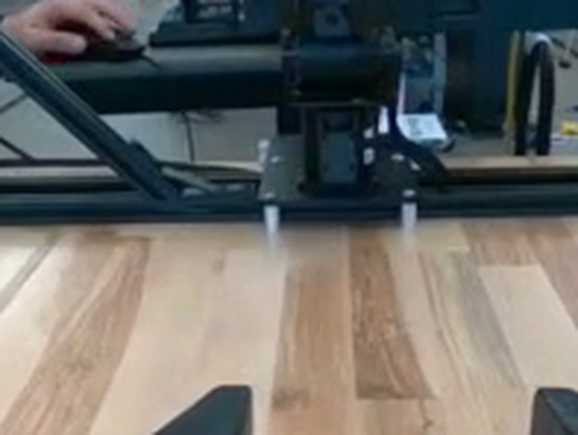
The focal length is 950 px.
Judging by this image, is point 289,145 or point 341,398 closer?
point 341,398

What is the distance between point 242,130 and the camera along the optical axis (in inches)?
45.36

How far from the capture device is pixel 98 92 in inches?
42.57

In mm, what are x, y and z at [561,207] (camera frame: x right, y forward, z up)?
(216, 755, 8)

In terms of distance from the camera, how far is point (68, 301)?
616 mm

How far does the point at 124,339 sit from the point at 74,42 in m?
0.595

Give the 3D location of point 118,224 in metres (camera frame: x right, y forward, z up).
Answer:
(-0.135, 0.762, -0.006)

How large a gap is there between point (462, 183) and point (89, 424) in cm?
43.0

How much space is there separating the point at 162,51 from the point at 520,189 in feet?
1.701

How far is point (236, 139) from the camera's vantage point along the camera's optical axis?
114.4cm

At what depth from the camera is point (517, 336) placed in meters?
0.549

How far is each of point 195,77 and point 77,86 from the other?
0.431ft

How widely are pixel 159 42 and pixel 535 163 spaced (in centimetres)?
51.7

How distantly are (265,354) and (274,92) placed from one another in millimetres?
619

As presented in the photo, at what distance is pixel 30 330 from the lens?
578 mm

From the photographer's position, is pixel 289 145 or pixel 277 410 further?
pixel 289 145

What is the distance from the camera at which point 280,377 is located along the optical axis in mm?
510

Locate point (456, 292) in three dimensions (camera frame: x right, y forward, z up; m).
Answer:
(0.108, 0.612, -0.048)

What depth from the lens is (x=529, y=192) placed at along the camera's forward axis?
2.491ft

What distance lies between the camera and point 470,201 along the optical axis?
75.5 cm
